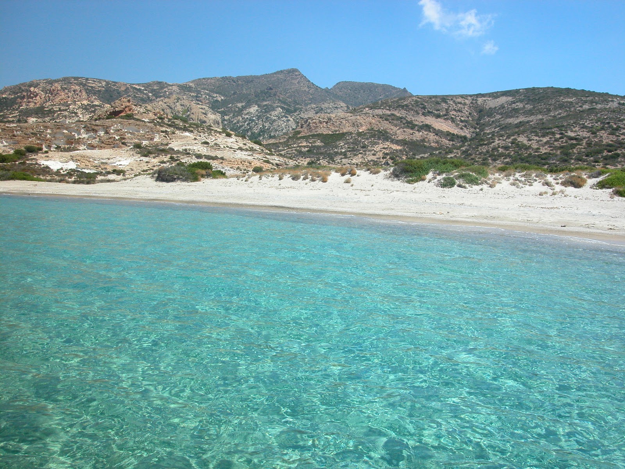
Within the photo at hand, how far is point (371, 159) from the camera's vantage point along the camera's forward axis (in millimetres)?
58438

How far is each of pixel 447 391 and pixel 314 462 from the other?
1.76 meters

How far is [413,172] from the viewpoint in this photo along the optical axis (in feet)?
80.3

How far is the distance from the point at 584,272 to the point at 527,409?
6.58 metres

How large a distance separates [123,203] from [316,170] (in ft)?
42.7

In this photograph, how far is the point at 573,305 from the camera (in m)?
6.77

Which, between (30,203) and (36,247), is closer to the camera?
(36,247)

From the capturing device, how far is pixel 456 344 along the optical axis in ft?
17.2

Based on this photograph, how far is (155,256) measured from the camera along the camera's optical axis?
9.55m

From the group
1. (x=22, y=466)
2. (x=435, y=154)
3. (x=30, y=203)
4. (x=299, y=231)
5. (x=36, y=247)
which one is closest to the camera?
(x=22, y=466)

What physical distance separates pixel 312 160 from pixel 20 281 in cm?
5576

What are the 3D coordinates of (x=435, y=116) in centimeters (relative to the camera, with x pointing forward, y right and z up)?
(7738, 2349, 2245)

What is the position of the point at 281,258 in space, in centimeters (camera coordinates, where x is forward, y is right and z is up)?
(978, -75, -57)

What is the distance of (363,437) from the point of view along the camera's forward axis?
3.41 m

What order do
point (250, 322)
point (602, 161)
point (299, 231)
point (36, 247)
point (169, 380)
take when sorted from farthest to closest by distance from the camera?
point (602, 161) > point (299, 231) > point (36, 247) > point (250, 322) > point (169, 380)

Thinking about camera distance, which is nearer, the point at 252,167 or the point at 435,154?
the point at 252,167

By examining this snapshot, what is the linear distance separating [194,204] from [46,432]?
19072mm

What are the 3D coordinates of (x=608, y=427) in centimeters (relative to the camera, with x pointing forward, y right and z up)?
(362, 264, -172)

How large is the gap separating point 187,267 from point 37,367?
173 inches

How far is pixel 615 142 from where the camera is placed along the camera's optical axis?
4416cm

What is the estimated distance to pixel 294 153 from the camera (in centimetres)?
6650

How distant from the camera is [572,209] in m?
17.6

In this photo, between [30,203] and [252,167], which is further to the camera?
[252,167]
